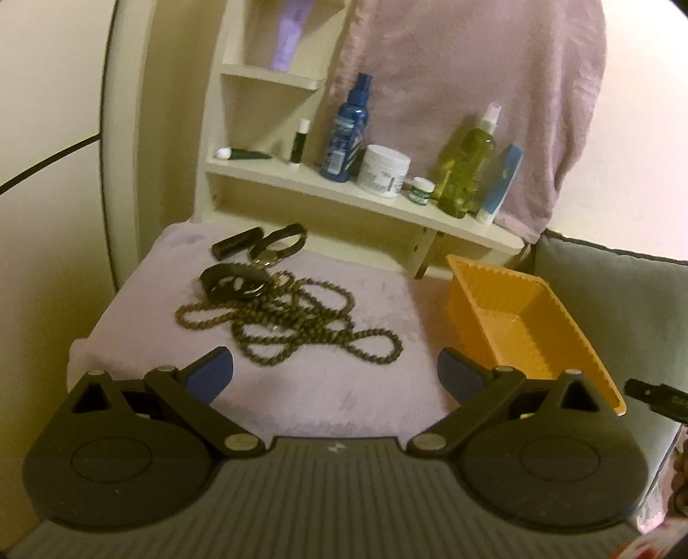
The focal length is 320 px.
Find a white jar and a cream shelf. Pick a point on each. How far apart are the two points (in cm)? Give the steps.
White jar: pixel (383, 170), depth ≈ 38.8 cm
Cream shelf: pixel (301, 182), depth ≈ 38.1 cm
Gap across the image ≈ 10.3 cm
Depth gap = 38.8 - 38.1 = 0.7 cm
Distance = √(gap across the image² + depth gap²) = √(10.3² + 0.7²) = 10.3 cm
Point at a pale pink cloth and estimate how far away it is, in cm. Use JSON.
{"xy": [335, 386], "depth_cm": 27.4}
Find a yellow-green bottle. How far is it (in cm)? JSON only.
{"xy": [466, 170], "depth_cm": 39.4}
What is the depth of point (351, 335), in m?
0.33
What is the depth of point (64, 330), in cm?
38.8
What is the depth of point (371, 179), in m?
0.40
